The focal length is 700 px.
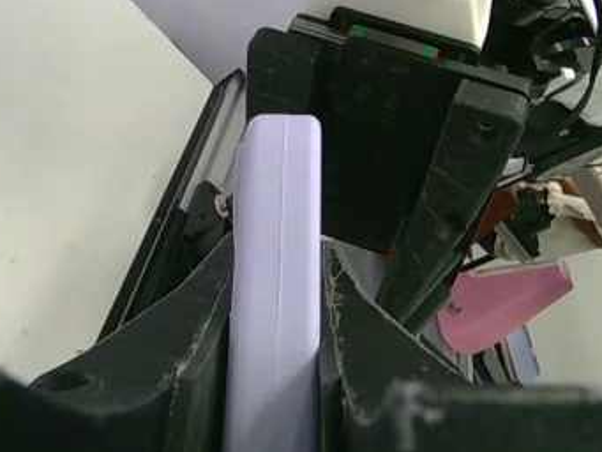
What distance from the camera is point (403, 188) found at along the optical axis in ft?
0.82

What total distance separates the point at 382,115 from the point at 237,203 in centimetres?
14.0

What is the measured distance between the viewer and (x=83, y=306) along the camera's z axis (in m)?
0.58

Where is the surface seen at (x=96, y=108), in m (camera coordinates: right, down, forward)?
(-0.201, -0.116, 0.676)

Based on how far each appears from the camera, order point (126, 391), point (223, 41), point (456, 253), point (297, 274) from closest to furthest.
point (126, 391)
point (297, 274)
point (456, 253)
point (223, 41)

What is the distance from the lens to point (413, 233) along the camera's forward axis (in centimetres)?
23.2

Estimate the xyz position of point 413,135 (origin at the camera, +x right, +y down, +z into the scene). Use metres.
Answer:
(0.038, -0.031, 0.234)

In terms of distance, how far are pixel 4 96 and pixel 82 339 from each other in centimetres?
22.0

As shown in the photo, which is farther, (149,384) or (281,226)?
(281,226)

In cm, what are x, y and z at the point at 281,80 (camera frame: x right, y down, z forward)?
(-0.6, -4.7, 22.1)

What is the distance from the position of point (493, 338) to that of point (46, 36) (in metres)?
0.77

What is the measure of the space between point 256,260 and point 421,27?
0.481ft

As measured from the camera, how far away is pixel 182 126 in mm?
773

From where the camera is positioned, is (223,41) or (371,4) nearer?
(371,4)

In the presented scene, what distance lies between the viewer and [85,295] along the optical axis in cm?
58.5

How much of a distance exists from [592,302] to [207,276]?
2874 millimetres

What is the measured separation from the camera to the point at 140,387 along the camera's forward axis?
74mm

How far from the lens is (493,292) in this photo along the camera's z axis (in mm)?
1052

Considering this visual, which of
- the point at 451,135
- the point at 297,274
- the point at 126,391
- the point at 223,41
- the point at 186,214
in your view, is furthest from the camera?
the point at 223,41

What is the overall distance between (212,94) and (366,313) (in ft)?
2.53

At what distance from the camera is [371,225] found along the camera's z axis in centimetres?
26.8

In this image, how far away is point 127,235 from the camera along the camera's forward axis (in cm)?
64.8

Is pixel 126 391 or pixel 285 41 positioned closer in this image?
pixel 126 391
